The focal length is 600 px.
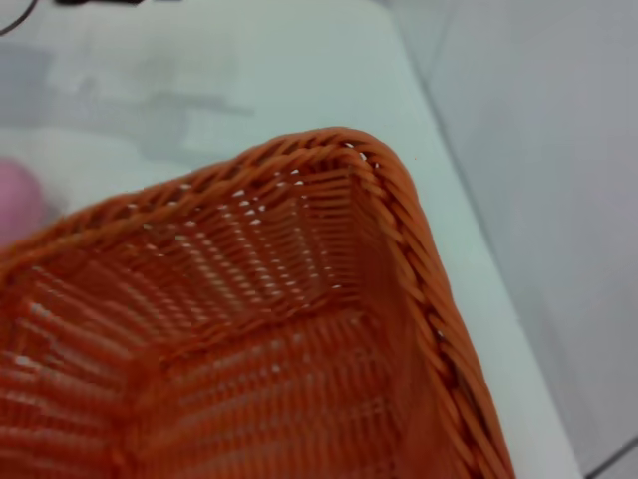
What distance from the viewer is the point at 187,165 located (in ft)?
1.492
